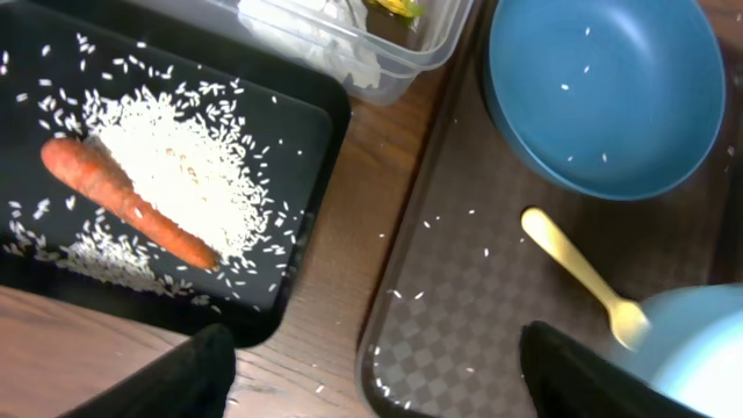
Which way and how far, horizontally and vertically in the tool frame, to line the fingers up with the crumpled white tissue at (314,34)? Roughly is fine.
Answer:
4 centimeters left, then 7 centimeters up
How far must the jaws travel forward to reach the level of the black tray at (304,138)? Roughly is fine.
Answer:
approx. 21 centimeters
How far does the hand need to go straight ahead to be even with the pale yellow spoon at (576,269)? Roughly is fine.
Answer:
approx. 19 centimeters
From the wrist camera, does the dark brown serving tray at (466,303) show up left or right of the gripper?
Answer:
right
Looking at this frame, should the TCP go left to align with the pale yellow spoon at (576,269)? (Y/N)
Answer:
N
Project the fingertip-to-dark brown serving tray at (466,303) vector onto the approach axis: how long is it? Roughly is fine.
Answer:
approx. 16 centimeters
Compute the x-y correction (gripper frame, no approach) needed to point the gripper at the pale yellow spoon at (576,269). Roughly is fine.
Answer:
17 centimeters right, then 11 centimeters down
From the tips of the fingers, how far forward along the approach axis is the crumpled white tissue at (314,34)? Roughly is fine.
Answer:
approx. 18 centimeters
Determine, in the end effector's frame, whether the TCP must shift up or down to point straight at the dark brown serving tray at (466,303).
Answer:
down
